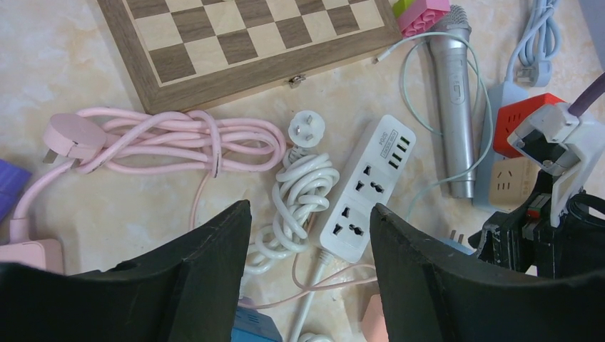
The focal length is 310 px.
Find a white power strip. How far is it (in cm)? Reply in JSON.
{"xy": [370, 174], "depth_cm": 31.7}
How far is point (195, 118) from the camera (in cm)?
27.8
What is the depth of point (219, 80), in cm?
28.5
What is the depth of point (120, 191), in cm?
26.9
